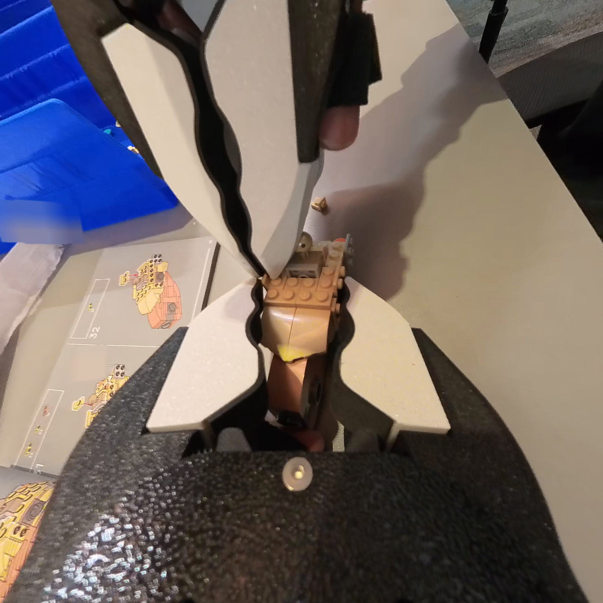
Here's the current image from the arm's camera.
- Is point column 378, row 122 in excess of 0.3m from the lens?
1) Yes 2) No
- 2
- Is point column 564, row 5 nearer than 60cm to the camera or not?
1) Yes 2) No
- 2
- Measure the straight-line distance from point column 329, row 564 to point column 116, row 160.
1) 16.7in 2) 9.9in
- 2
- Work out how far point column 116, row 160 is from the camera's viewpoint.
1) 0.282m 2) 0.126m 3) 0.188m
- 3
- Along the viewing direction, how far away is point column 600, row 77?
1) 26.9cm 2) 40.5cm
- 1
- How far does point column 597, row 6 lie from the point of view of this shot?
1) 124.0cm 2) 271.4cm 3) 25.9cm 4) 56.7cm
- 1
